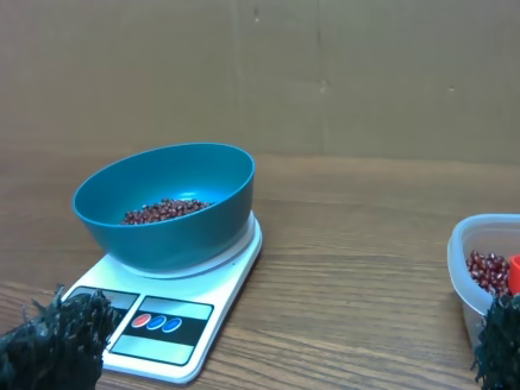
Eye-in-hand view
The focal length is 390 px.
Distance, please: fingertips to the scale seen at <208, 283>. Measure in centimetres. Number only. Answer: 27.2
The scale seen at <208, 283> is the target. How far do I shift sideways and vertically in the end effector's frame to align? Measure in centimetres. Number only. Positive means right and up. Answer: -8.4, -16.2
